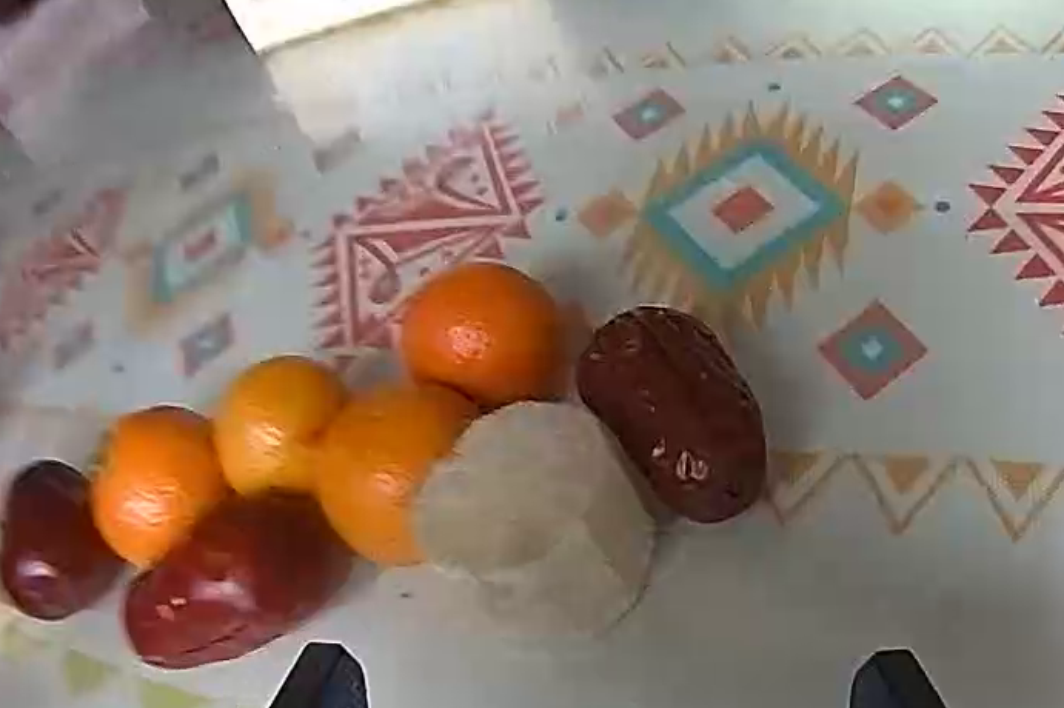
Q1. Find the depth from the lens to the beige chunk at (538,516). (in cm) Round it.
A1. It's roughly 14 cm from the lens.

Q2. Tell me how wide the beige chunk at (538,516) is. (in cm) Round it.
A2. Best guess: 4 cm.

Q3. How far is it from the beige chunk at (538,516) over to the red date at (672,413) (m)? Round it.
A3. I get 0.03 m.

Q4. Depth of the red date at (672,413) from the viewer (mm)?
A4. The red date at (672,413) sits about 156 mm away.

